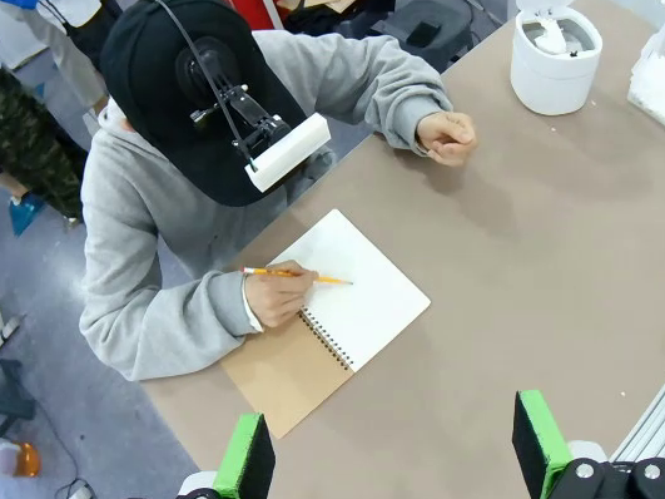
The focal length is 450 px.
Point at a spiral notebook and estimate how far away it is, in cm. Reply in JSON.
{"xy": [287, 369], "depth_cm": 61.4}
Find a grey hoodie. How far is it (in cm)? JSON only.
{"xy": [150, 331], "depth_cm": 59.4}
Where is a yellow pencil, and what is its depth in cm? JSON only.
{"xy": [262, 272], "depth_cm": 58.4}
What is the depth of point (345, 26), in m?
1.528
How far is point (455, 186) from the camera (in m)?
0.665
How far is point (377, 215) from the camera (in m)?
0.671
